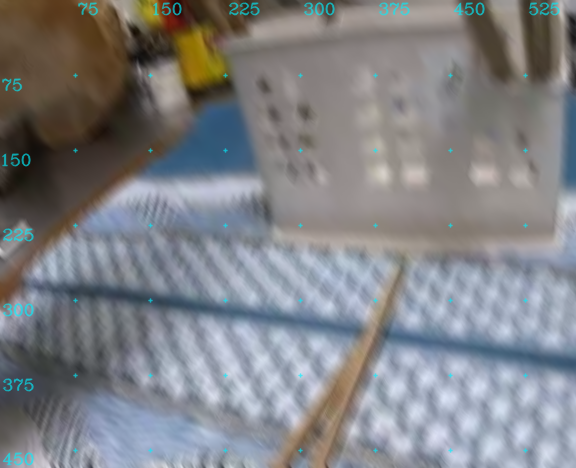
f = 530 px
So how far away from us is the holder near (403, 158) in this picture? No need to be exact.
292 mm

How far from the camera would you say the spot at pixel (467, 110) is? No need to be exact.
263 mm

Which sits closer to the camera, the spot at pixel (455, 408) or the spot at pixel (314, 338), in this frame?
the spot at pixel (455, 408)

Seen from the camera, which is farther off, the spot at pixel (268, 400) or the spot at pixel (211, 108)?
the spot at pixel (211, 108)

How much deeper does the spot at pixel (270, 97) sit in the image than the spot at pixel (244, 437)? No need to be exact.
72 mm

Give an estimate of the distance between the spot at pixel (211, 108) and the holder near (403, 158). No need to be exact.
406 mm

